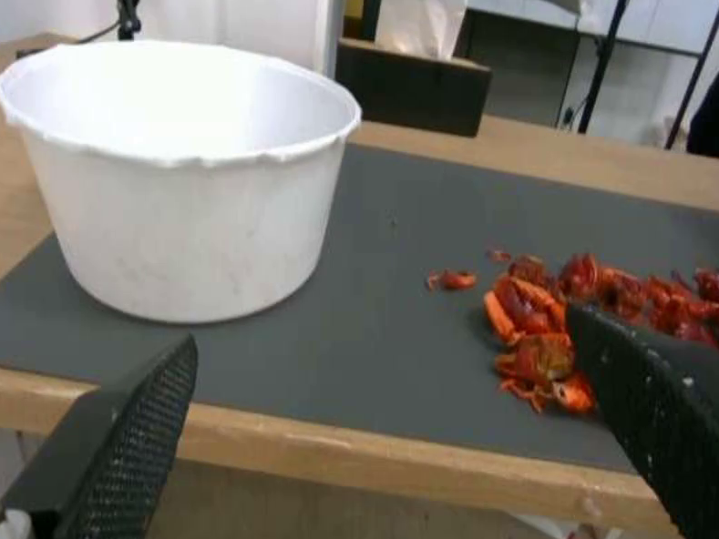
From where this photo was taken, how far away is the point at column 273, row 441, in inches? 9.5 in
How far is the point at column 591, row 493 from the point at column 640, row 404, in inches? 7.7 in
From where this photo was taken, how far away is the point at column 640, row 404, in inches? 3.4 in
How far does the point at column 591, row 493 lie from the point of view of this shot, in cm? 25.0 cm
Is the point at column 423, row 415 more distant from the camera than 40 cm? no
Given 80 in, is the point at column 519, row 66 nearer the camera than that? no
